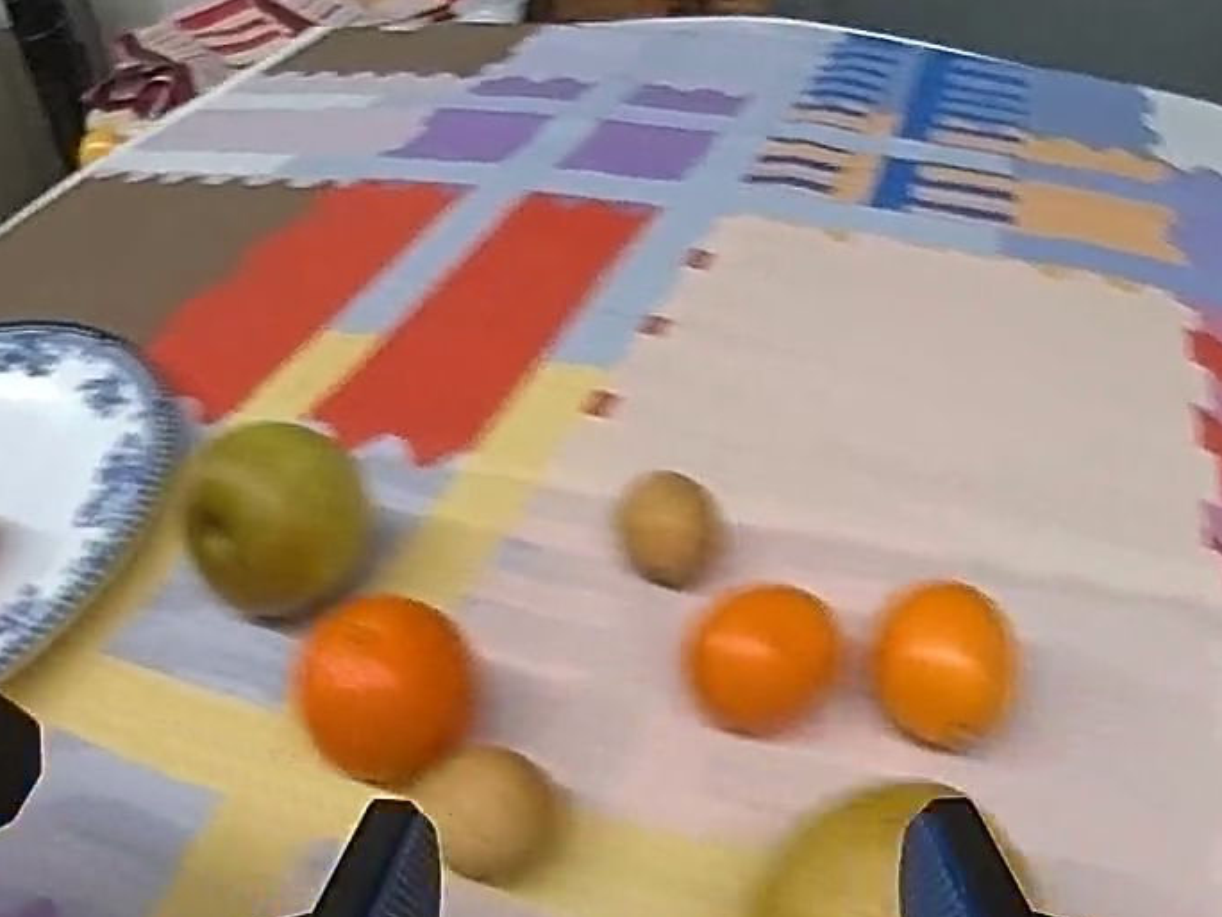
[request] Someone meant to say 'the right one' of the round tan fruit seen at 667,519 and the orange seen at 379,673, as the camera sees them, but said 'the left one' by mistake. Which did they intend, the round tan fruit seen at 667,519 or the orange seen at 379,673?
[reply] The round tan fruit.
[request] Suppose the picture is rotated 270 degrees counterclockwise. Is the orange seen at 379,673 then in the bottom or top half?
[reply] Top.
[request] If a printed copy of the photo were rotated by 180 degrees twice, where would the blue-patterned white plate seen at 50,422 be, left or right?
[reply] Left.
